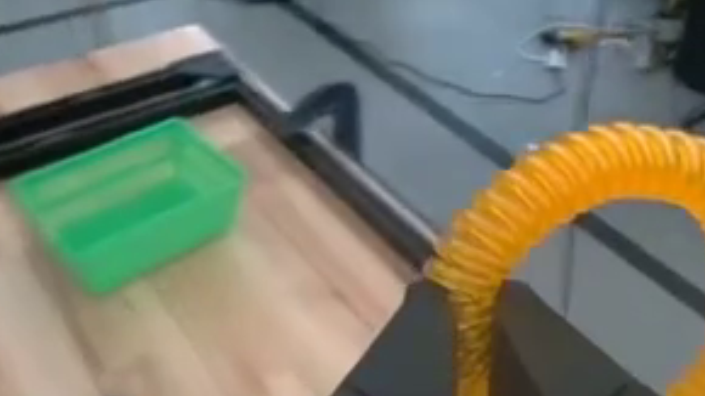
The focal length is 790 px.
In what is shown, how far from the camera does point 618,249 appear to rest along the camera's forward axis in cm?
191.0

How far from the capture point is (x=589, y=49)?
106.75 inches

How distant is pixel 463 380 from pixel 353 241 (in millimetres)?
568

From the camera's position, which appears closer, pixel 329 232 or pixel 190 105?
pixel 329 232

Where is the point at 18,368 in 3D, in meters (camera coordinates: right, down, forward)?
(-0.230, 0.118, 0.556)

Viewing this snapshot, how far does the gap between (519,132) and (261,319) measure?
182.7 centimetres

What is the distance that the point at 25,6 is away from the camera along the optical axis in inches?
113.49

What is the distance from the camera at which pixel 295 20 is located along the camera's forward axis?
9.403 ft

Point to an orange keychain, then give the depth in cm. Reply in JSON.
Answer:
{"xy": [650, 268], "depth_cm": 185.5}

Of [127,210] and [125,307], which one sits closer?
[125,307]

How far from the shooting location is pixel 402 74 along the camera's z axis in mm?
2570

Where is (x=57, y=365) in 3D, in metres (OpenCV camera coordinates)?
(-0.205, 0.116, 0.558)

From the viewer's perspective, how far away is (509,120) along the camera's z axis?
235.3 cm

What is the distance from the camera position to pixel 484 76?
2.564m

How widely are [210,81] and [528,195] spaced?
0.758 metres

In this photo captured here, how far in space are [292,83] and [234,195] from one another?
1.898 metres

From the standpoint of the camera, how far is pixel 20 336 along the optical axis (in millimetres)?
578

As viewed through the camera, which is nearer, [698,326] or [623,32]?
[698,326]
